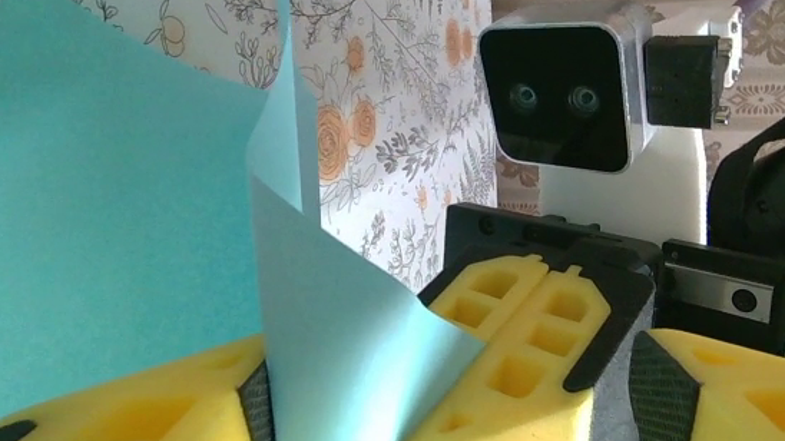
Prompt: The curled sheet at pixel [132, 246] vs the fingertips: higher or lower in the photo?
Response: higher

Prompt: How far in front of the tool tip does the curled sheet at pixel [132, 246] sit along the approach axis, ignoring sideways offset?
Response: 61 millimetres

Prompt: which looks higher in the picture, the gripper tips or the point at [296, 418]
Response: the gripper tips

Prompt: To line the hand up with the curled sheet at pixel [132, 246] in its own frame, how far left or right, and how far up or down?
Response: left 96 millimetres; down 22 millimetres

